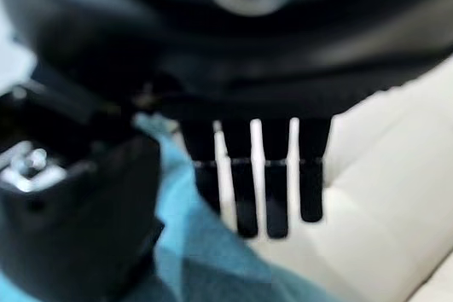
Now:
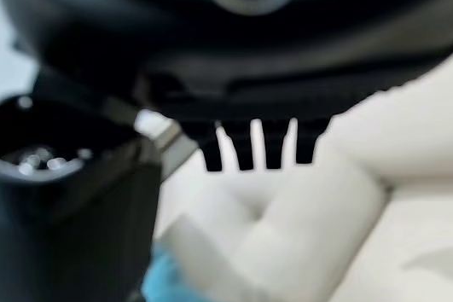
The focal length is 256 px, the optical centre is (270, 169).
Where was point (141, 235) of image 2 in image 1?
on the gripper
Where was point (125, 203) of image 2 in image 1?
on the gripper
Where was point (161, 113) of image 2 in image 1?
on the gripper
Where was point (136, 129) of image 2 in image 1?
on the gripper
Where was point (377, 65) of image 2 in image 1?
on the gripper
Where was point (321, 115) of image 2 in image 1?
on the gripper
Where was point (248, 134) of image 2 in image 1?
on the gripper
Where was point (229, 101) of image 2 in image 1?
on the gripper
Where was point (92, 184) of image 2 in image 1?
on the gripper
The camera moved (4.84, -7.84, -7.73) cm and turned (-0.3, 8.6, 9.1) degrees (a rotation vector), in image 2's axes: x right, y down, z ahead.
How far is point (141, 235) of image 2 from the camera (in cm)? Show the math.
Same point in image 1: it moves with the camera, so can't triangulate
Estimated depth: about 7.2 cm
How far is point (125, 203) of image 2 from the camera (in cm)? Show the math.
Same point in image 1: it moves with the camera, so can't triangulate
Estimated depth: about 6.3 cm
